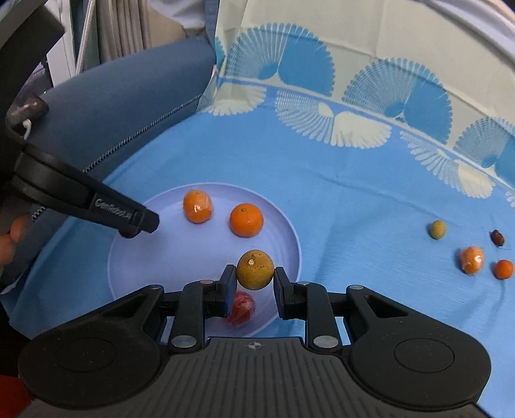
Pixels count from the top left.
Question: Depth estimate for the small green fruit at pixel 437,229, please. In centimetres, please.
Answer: 26.6

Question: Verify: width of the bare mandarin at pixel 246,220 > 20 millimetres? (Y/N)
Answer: Y.

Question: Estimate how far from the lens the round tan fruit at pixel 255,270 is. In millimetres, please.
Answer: 131

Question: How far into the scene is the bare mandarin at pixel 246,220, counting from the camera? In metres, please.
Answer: 0.257

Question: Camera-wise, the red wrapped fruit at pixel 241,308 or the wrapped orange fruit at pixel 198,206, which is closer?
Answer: red wrapped fruit

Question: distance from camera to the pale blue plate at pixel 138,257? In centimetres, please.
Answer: 23.8

